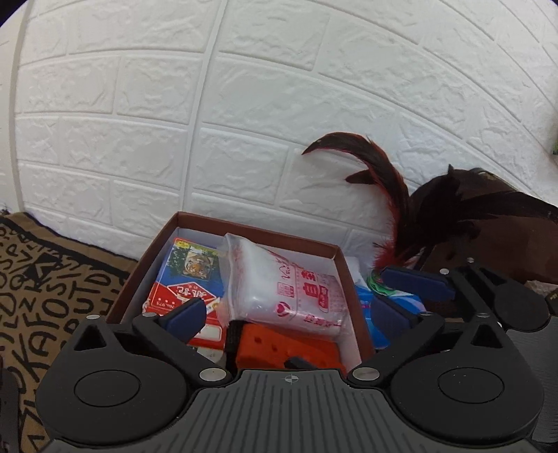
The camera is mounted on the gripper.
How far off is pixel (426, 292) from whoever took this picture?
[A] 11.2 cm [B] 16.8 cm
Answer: B
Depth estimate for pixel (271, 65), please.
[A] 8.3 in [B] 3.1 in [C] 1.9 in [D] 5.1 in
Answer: A
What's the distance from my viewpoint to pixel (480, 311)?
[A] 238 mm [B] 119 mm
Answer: B
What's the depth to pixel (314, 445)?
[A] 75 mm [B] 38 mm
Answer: B
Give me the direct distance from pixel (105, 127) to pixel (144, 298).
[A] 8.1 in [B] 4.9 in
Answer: A
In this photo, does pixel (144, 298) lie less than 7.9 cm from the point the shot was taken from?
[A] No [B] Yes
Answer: A
